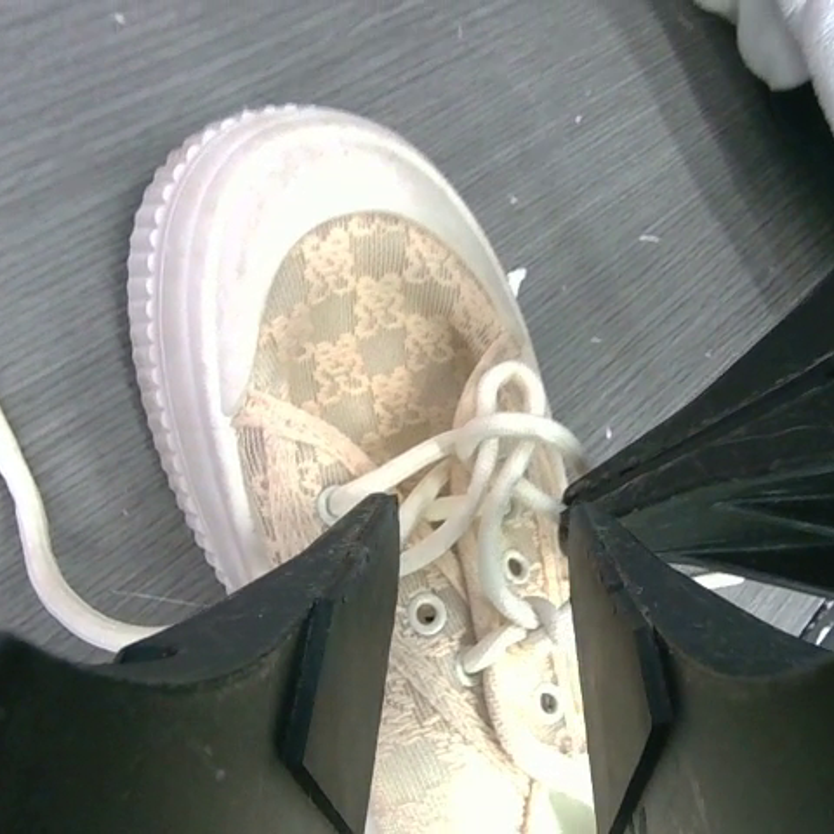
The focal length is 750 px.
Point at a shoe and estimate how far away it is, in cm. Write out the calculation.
Position in the image: (337, 372)
Opposite edges: (209, 561), (547, 415)
Apparent size = √((547 - 209)² + (561 - 415)²) = 368 px
True size ≈ 8.2 cm
Depth = focal length × true size / apparent size = 750 × 8.2 / 368 = 16.7 cm
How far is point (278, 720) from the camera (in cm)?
6.7
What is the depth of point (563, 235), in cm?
26.0
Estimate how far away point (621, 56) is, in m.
0.28
